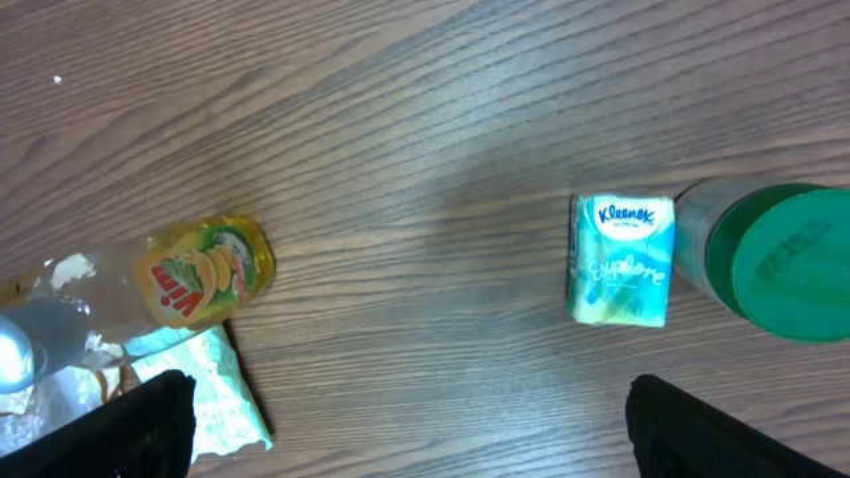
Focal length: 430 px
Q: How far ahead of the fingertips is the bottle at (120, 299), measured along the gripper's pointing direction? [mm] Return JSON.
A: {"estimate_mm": 87}
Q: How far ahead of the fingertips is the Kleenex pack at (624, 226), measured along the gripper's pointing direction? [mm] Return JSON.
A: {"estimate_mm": 148}
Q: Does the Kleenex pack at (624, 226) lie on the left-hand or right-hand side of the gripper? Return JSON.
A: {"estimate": "right"}
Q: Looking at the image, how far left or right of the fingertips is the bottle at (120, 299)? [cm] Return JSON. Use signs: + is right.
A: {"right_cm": -13.3}
